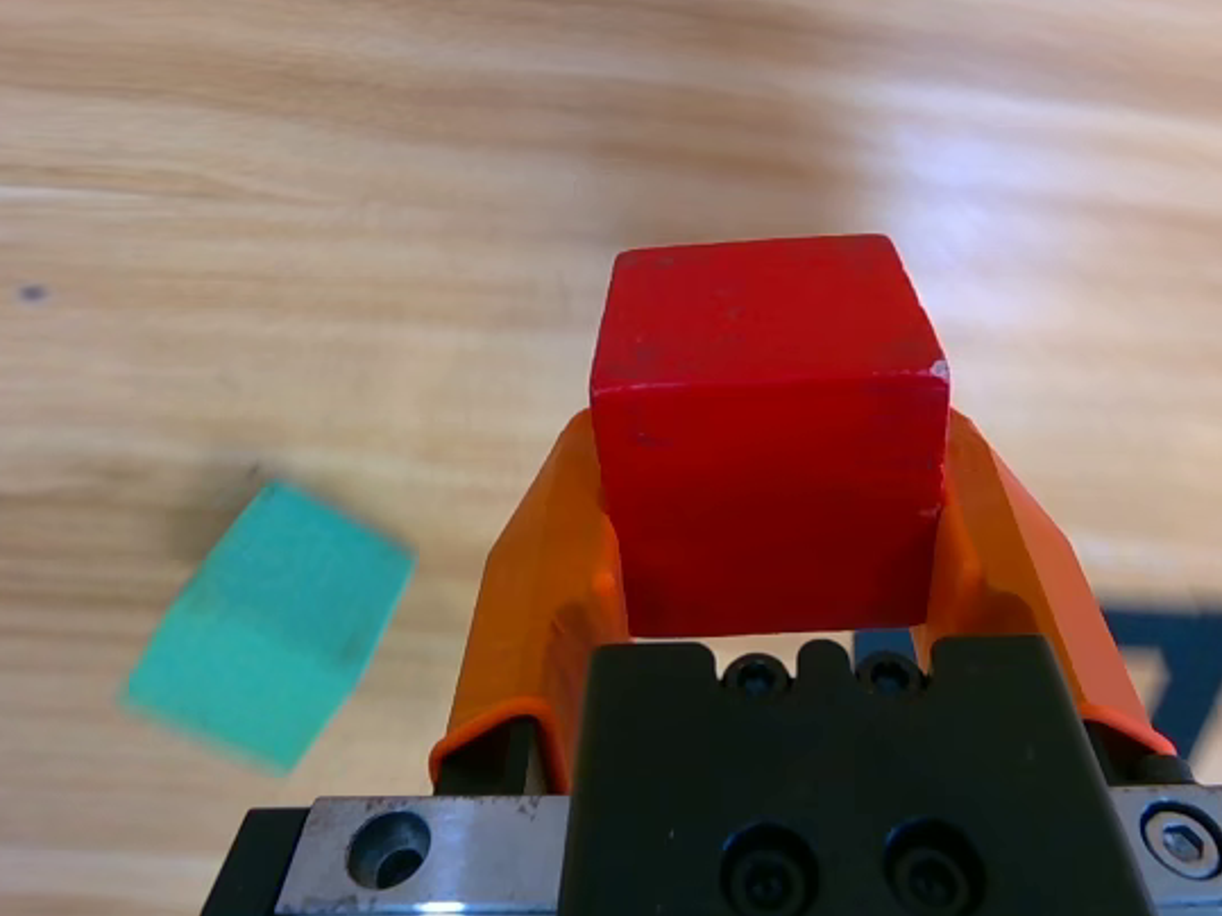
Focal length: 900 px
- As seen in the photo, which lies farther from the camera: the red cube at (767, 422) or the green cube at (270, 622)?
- The more distant is the green cube.
